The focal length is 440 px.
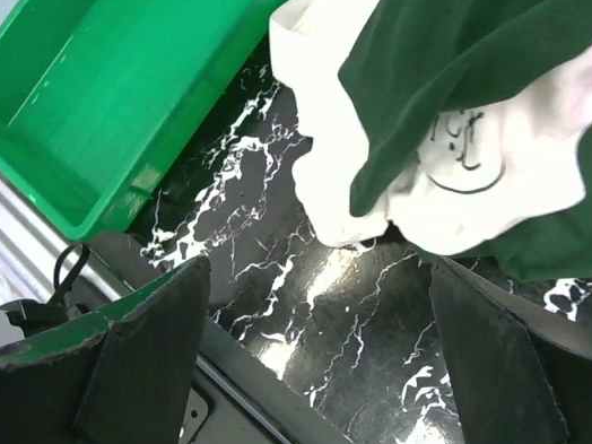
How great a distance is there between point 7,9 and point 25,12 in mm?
19

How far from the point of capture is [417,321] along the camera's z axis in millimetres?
348

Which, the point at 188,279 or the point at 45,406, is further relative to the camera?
the point at 188,279

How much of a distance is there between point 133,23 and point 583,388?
54.5 centimetres

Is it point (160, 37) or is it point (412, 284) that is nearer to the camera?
point (412, 284)

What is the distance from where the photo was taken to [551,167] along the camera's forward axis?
198 mm

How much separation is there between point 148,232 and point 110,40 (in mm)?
231

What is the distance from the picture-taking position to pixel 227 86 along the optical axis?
0.439 metres

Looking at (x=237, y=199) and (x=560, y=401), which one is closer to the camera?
(x=560, y=401)

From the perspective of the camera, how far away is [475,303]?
4.13 inches

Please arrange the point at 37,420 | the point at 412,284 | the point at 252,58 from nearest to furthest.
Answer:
the point at 37,420, the point at 412,284, the point at 252,58

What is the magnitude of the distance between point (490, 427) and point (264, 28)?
41.6 centimetres

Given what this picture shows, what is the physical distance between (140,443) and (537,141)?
0.637ft

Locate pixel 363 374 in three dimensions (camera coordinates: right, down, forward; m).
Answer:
(0.054, 0.122, 0.355)

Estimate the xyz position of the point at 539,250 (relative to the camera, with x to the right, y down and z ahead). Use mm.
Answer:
(167, 19, 293)

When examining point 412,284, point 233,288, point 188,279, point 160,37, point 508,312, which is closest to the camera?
point 508,312

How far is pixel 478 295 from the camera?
0.105m

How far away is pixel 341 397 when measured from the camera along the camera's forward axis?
14.06 inches

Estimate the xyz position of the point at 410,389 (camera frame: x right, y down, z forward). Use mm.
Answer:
(89, 130, 341)

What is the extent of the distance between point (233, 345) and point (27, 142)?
13.26 inches

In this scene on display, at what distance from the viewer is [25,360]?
6.7 centimetres

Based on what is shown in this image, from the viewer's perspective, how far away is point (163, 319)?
0.361 feet

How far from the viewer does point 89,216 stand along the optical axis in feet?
1.266
